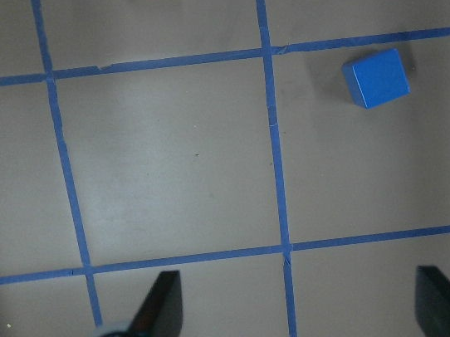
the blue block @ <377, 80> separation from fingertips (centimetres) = 28.2
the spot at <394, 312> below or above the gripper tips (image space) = below
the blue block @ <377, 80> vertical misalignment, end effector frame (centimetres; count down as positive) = -9.0
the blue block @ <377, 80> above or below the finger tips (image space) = above
